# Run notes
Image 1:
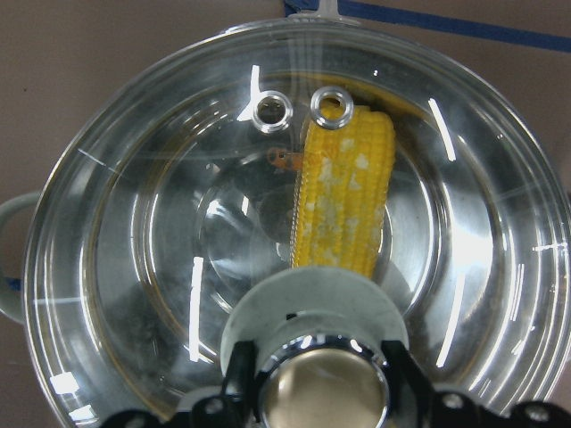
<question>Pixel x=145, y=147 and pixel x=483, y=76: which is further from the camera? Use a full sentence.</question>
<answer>Looking at pixel x=145, y=147 and pixel x=483, y=76, the one further back is pixel x=483, y=76.</answer>
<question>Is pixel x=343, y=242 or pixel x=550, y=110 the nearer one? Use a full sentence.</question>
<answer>Between pixel x=343, y=242 and pixel x=550, y=110, the lens is nearest to pixel x=343, y=242.</answer>
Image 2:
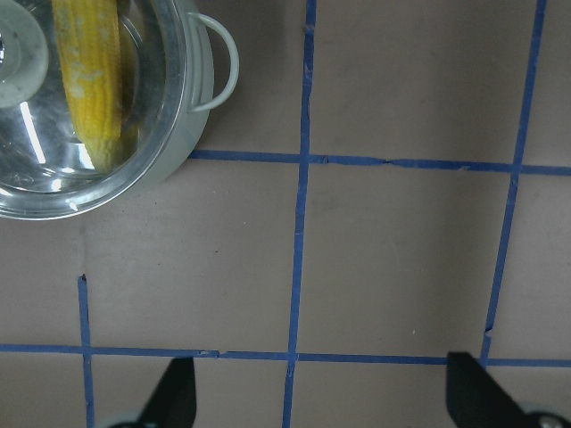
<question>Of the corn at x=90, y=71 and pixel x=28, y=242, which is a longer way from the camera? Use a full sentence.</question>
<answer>Between the corn at x=90, y=71 and pixel x=28, y=242, the more distant from the lens is pixel x=28, y=242.</answer>
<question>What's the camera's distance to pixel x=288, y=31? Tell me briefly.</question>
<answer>The range from the camera to pixel x=288, y=31 is 42.3 centimeters.</answer>
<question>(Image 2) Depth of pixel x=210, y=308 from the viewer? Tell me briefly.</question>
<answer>The camera is separated from pixel x=210, y=308 by 48.7 centimeters.</answer>
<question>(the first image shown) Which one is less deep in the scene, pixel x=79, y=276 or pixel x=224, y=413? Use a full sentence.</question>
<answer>Looking at pixel x=79, y=276 and pixel x=224, y=413, what sits nearer the lens is pixel x=224, y=413.</answer>
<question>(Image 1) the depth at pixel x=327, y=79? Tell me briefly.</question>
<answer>From the lens, pixel x=327, y=79 is about 19.0 centimeters away.</answer>
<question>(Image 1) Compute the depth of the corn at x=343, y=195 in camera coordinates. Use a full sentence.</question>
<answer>As far as I can tell, the corn at x=343, y=195 is 22.3 centimeters from the camera.</answer>
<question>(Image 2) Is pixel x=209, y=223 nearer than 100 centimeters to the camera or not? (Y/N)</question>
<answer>Y</answer>
